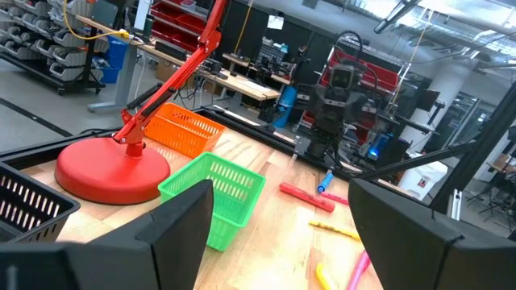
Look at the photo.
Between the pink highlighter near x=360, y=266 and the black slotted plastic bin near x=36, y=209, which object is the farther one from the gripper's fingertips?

pink highlighter

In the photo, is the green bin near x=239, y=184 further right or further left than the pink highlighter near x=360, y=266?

left

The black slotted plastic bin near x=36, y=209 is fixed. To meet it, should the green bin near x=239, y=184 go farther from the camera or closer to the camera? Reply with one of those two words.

closer

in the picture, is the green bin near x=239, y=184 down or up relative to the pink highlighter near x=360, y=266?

up

